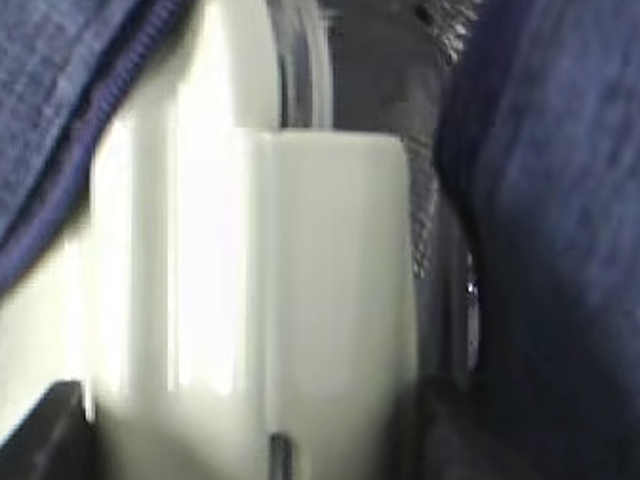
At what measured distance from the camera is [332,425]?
0.10 metres

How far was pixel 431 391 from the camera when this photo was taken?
0.365 ft

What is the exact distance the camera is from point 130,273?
0.10 meters

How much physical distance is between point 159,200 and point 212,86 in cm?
1.4

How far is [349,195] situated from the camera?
9.8 centimetres

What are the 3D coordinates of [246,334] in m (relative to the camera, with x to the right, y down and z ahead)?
(-0.007, 0.010, 0.094)

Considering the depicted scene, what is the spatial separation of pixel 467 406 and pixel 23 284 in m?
0.07

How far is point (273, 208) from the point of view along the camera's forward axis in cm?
9.4

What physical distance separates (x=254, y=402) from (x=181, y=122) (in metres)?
0.03

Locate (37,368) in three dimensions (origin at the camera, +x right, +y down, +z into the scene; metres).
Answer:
(-0.042, 0.019, 0.135)

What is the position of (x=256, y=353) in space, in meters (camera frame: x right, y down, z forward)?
(-0.006, 0.011, 0.094)

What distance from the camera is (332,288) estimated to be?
0.10 meters

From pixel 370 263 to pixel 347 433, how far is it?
0.059ft

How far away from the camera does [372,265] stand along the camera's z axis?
9.9 cm

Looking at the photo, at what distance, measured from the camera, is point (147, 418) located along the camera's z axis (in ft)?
0.33

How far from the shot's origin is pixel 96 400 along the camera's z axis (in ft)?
0.35
